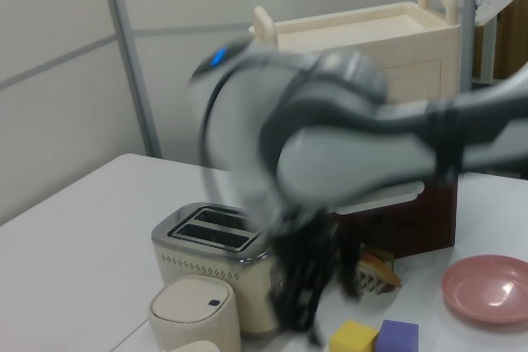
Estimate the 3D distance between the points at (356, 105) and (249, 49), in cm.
12.7
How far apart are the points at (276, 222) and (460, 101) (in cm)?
23.0
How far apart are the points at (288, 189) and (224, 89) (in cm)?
12.0
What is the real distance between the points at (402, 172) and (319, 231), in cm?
18.3
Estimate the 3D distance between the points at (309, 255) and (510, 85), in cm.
27.4
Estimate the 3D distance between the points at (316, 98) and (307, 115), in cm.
2.2
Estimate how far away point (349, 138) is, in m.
0.50
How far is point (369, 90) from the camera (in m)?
0.56
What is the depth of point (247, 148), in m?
0.61
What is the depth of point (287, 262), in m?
0.69
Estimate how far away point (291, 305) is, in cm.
69.2
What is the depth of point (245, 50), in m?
0.58
